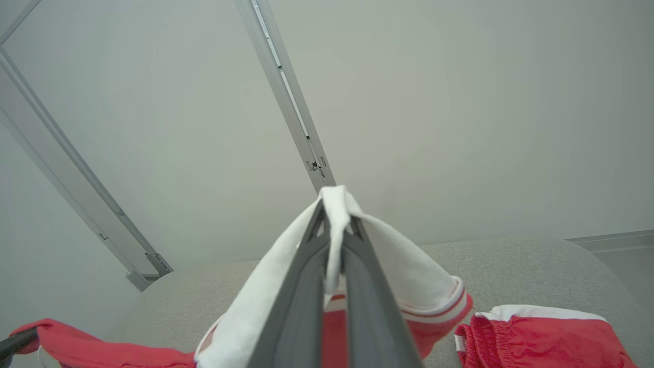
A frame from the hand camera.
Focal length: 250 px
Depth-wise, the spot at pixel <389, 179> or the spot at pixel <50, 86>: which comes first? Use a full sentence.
Comparing the spot at pixel <389, 179> and the spot at pixel <50, 86>, the smaller distance from the camera belongs to the spot at pixel <389, 179>.

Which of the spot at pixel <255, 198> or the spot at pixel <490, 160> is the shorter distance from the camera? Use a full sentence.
Between the spot at pixel <255, 198> and the spot at pixel <490, 160>, the lens is nearest to the spot at pixel <490, 160>.

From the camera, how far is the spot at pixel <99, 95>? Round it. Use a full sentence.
Measured from the camera, the spot at pixel <99, 95> is 86 centimeters away.

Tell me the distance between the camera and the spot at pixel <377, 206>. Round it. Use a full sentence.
Along the camera's viewing axis, the spot at pixel <377, 206> is 82 centimeters out.

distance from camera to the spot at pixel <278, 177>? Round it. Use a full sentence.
The spot at pixel <278, 177> appears at a camera distance of 85 centimeters.

